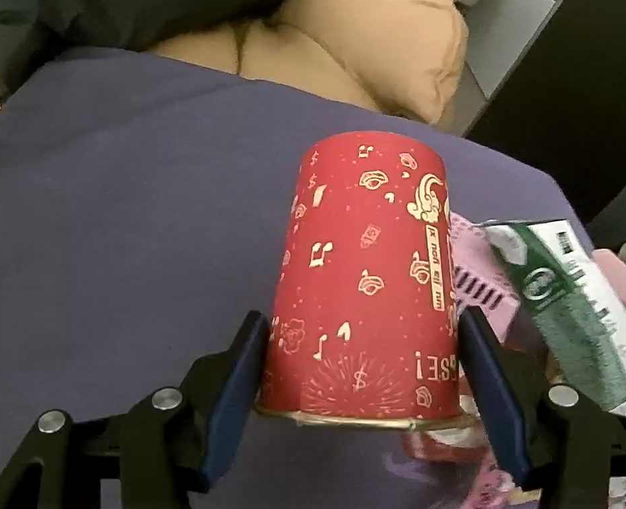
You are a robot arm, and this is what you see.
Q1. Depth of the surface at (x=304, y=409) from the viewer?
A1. Estimated at 8.9 cm.

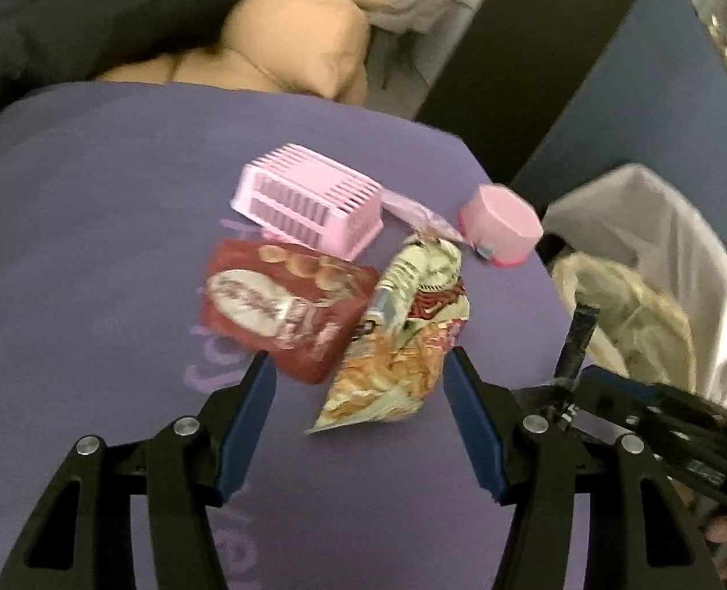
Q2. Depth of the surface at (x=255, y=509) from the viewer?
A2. Estimated at 11.5 cm.

